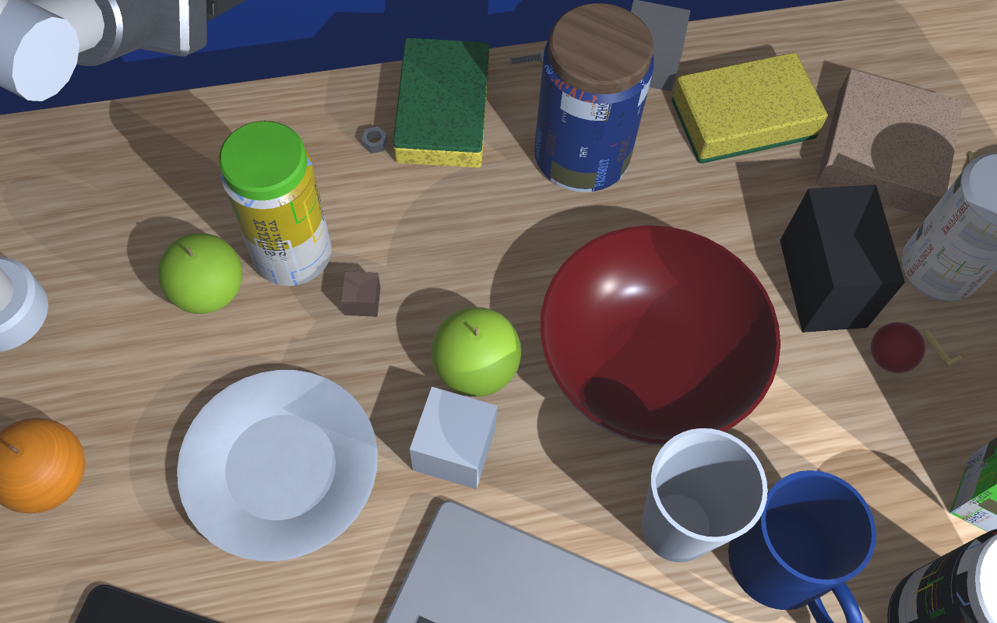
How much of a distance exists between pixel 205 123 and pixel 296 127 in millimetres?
79

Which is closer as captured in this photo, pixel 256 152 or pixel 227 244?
pixel 256 152

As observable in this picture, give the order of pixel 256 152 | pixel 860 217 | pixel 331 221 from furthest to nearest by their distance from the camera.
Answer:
1. pixel 331 221
2. pixel 860 217
3. pixel 256 152

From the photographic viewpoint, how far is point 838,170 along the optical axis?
853mm

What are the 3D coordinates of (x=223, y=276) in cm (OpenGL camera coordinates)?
(-20.8, 2.6, -77.2)

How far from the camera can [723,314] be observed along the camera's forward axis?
80.0cm

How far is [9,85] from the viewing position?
0.590 m

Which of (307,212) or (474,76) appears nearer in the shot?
(307,212)

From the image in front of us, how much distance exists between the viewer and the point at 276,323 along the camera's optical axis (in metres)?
0.807

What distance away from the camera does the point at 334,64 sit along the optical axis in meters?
1.130

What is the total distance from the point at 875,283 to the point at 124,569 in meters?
0.577

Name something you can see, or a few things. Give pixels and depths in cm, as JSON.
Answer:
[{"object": "nut", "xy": [371, 135], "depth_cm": 88.4}, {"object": "can", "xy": [957, 236], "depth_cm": 76.0}]

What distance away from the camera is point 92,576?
71.8 centimetres

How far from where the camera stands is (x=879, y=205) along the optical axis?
778mm

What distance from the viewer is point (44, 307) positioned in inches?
31.31

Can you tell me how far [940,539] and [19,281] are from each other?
2.343 feet

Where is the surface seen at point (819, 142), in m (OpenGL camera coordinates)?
(0.283, 0.149, -0.899)

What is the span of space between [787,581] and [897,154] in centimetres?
39.3
